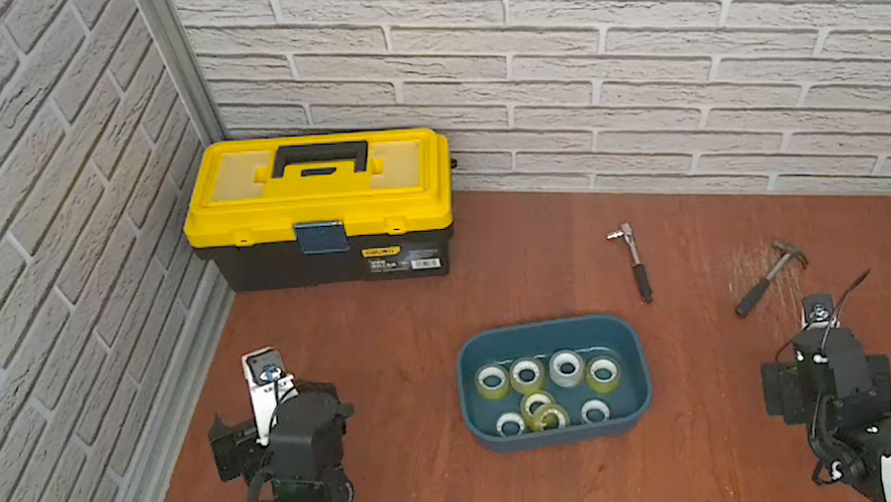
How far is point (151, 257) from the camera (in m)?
1.00
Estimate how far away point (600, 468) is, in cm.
93.0
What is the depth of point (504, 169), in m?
1.23
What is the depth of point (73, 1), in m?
0.83
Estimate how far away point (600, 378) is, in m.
1.00
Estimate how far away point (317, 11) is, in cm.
101.4
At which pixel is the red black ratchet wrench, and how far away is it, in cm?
(643, 280), 111.0 cm
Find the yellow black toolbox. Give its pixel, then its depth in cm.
(276, 210), 98.8 cm
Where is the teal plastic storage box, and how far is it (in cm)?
(529, 385), 97.8 cm
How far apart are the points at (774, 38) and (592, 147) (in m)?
0.32
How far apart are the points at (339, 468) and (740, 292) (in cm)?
66.1
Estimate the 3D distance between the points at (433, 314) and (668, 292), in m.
0.36
